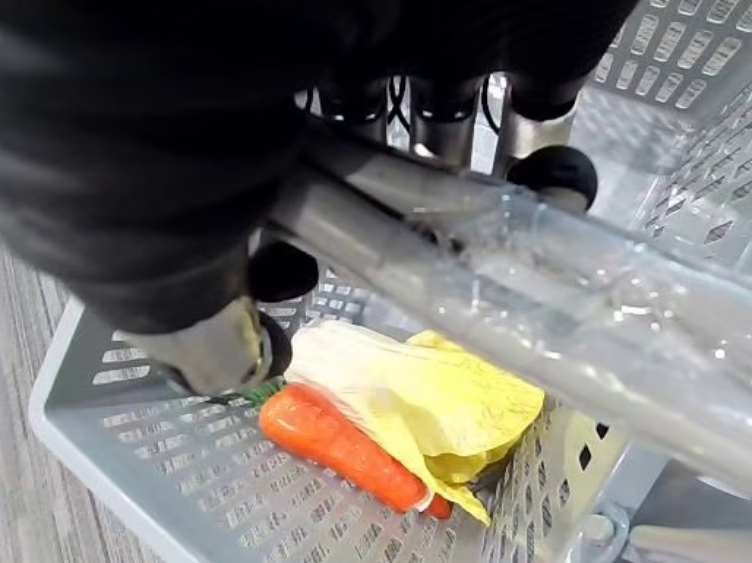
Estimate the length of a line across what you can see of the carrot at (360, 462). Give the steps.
Actual size ~ 13.2 cm
Edge pixels: (269, 398), (418, 504)
Size in the image = sqrt((418 - 269)**2 + (504 - 398)**2) = 183 px
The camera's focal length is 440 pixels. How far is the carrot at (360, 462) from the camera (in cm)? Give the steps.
Distance = focal length * actual size / size in the image = 440 * 13.2 / 183 = 31.7 cm
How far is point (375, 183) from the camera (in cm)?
7.8
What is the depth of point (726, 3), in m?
0.263
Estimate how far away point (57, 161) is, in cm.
4.8
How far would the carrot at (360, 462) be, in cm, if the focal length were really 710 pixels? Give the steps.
Distance = focal length * actual size / size in the image = 710 * 13.2 / 183 = 51.2 cm
